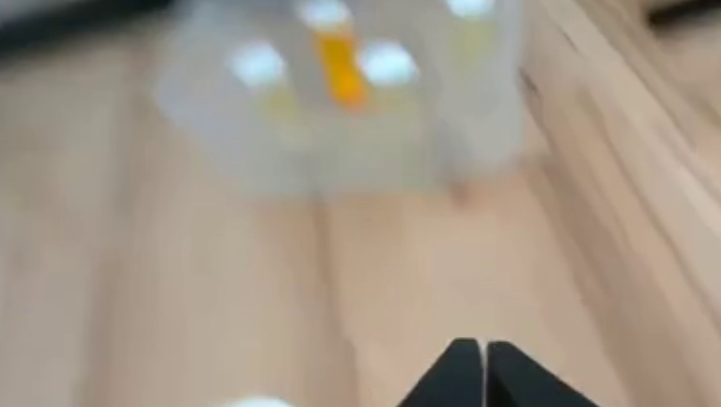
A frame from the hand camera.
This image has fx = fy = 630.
The picture puts the spot at x=550, y=404 at a depth of 7.5cm.
When the spot at x=8, y=101 and the spot at x=615, y=307 are compared by distance to the camera, the closer is the spot at x=615, y=307.
Ranking the spot at x=565, y=147 and the spot at x=534, y=301 by depth, the farther comes out as the spot at x=565, y=147.
The spot at x=436, y=74 has a depth from the camera of 32.8cm.
Taking depth into account, the spot at x=534, y=301 and the spot at x=565, y=147 are 11.0cm apart.
